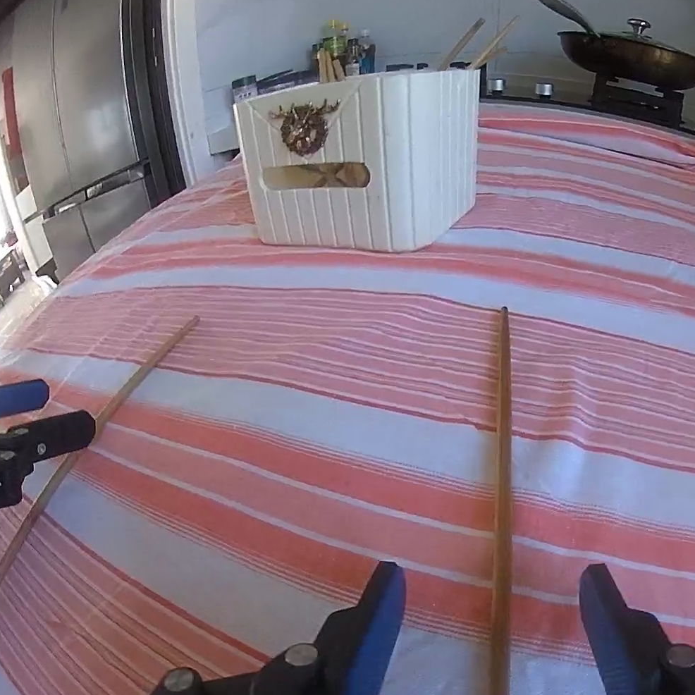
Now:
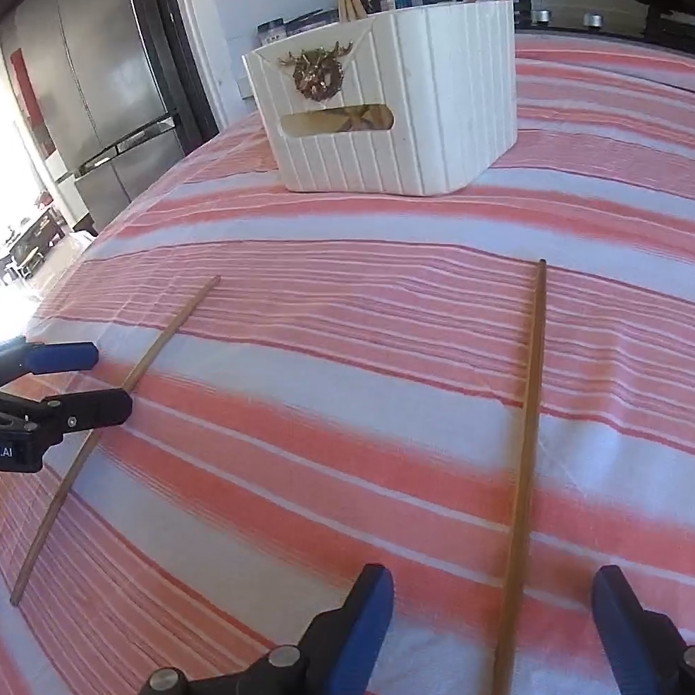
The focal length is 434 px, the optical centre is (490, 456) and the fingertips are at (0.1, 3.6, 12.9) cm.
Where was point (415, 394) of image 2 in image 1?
[395, 422]
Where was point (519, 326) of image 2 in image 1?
[487, 363]
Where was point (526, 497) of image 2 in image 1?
[507, 507]
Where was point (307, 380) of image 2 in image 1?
[292, 410]
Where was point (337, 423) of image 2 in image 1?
[323, 448]
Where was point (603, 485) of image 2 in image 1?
[574, 493]
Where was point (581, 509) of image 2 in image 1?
[557, 514]
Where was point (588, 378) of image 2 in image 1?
[551, 406]
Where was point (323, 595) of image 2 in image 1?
[315, 605]
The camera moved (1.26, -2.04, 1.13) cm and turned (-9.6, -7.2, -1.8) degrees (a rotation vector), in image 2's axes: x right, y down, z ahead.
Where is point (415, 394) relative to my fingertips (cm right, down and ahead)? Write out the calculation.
Same point in image 1: (395, 422)
Lens distortion: small
With the camera's turn undone = (395, 422) rotated by (9.6, 7.2, 1.8) degrees = (451, 346)
Disparity in y = 346 − 394 = -48 px
Pixels from centre = 346 − 456 = -110 px
Depth = (focal length × move down − pixels from centre × move ahead) / disparity = (434 × (-2.04) − (-110) × 1.13) / (-48) = (-885.36 − (-124.3)) / (-48) = -761.06 / (-48) = 15.9 cm
Right of the camera = (x − centre x) × depth / focal length = (415 − 490) × 15.9 / 434 = -2.7 cm
Down from the camera = (y − centre y) × depth / focal length = (394 − 456) × 15.9 / 434 = -2.3 cm
From the fingertips = (right, down, depth) − fingertips = (-2.7, -2.3, 15.9) − (0.1, 3.6, 12.9) = (-2.8, -5.9, 3.0) cm
Between the fingers? no
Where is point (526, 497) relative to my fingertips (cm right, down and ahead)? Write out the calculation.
Same point in image 1: (507, 507)
Lens distortion: small
With the camera's turn undone = (507, 507) rotated by (9.6, 7.2, 1.8) degrees = (562, 436)
Disparity in y = 436 − 497 = -61 px
Pixels from centre = 436 − 456 = -20 px
Depth = (focal length × move down − pixels from centre × move ahead) / disparity = (434 × (-2.04) − (-20) × 1.13) / (-61) = (-885.36 − (-22.6)) / (-61) = -862.76 / (-61) = 14.1 cm
Right of the camera = (x − centre x) × depth / focal length = (526 − 490) × 14.1 / 434 = 1.2 cm
Down from the camera = (y − centre y) × depth / focal length = (497 − 456) × 14.1 / 434 = 1.3 cm
From the fingertips = (right, down, depth) − fingertips = (1.2, 1.3, 14.1) − (0.1, 3.6, 12.9) = (1.1, -2.3, 1.2) cm
Between the fingers? no
